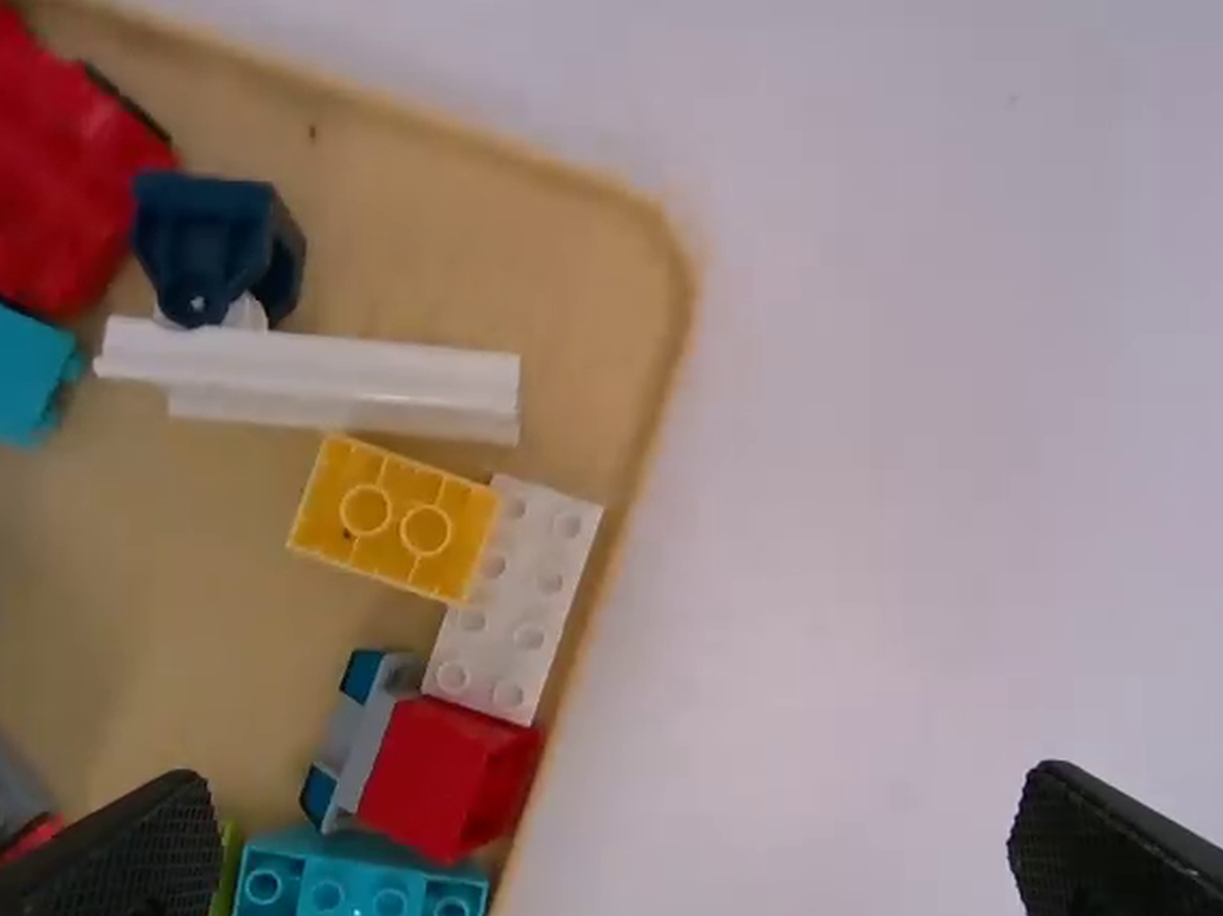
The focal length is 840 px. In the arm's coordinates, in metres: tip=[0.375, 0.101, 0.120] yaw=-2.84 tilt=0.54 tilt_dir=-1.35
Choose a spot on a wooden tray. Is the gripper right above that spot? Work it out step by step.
Wooden tray: pixel (578, 292)
Spot straight below the gripper: (593, 673)
Gap right in the picture: about -0.004 m
Gap up in the picture: about 0.110 m
Picture right, in the arm's axes = (cos(yaw), sin(yaw)) = (cos(-2.84), sin(-2.84)) = (-0.955, -0.297)
Picture up, in the arm's axes = (-sin(yaw), cos(yaw)) = (0.297, -0.955)
Move = gap right * picture right + gap up * picture up = -0.004 * (-0.955, -0.297) + 0.110 * (0.297, -0.955) = (0.036, -0.104) m
New position = tip + move = (0.375, 0.101) + (0.036, -0.104) = (0.411, -0.003) m
Distance to move = sqrt(0.036^2 + (-0.104)^2) = 0.110 m
Lined up (within 0.02 m)? 0.110 >= 0.02, so no
